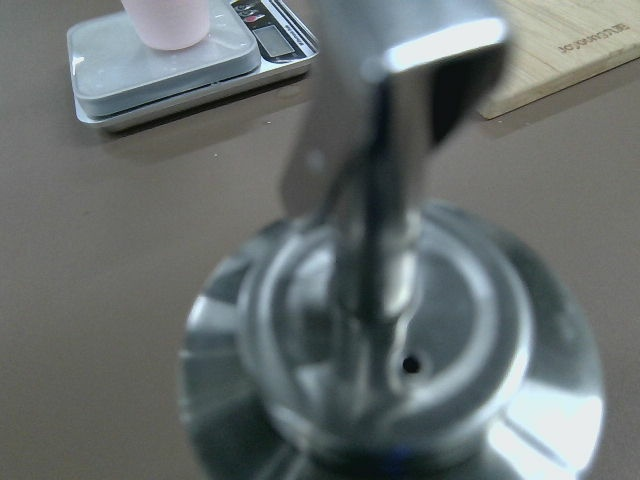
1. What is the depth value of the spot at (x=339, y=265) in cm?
13
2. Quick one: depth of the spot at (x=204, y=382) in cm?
15
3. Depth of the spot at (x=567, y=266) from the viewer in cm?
25
